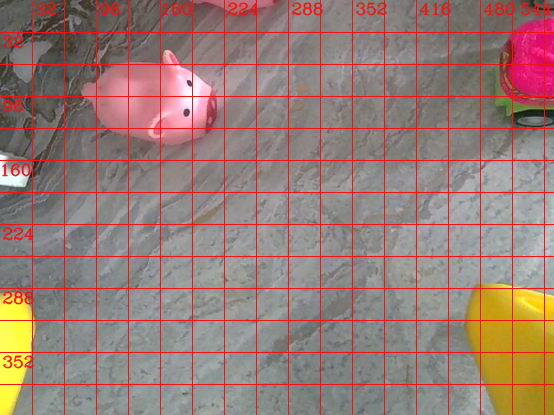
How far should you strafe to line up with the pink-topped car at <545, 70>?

right by 0.090 meters

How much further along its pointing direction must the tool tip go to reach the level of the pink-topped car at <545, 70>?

approximately 0.059 meters

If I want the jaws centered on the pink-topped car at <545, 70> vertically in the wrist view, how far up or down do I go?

up by 0.037 meters

